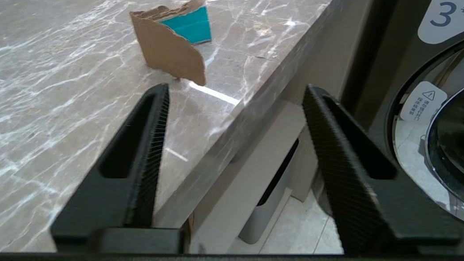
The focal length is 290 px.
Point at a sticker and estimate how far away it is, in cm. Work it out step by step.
Position in the image: (426, 98)
Opposite edges: (410, 121), (435, 86)
Size in the image = sqrt((435 - 410)**2 + (121 - 86)**2) = 43 px
Actual size ~ 8.7 cm
Depth = focal length * actual size / size in the image = 290 * 8.7 / 43 = 58.7 cm
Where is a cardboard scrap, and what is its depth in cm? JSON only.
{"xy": [171, 56], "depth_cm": 18.7}
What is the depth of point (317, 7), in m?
0.270
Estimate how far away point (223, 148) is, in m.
0.179
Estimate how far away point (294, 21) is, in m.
0.254
